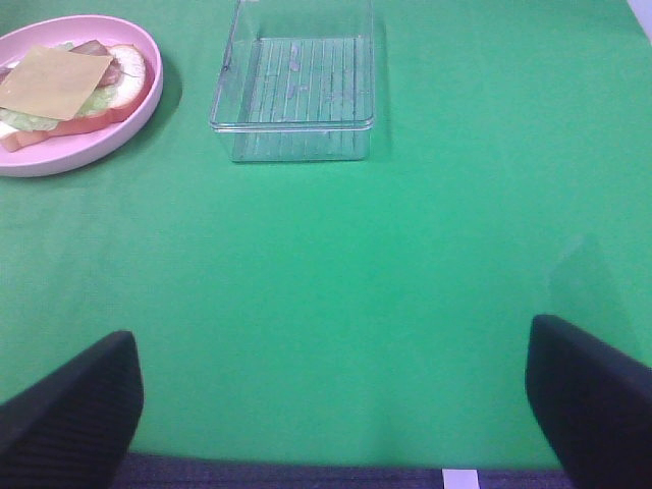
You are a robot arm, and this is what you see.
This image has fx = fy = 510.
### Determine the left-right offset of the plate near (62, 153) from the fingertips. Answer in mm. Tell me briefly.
Looks like 226 millimetres to the left.

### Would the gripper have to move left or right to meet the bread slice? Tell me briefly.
Easy: left.

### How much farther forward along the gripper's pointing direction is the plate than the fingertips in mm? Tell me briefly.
It's 352 millimetres.

